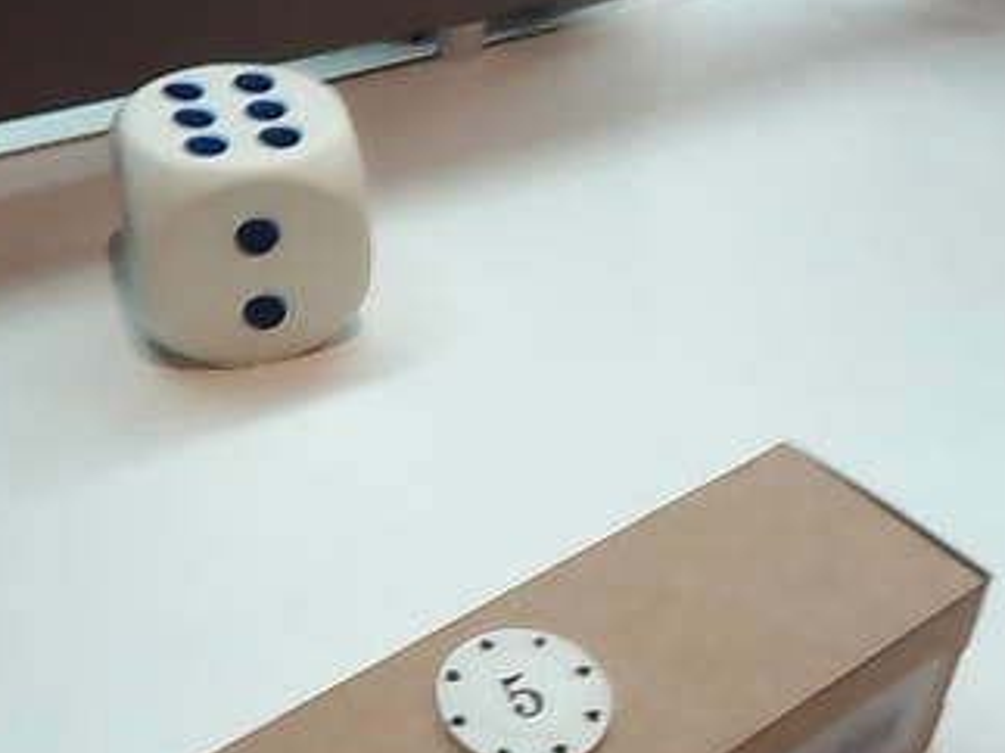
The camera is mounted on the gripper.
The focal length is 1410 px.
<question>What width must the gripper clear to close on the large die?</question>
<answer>8.0 cm, roughly.</answer>
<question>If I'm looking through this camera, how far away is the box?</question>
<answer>The depth is 33.2 cm.</answer>
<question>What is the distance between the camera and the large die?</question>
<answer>Roughly 47.0 cm from the viewpoint.</answer>
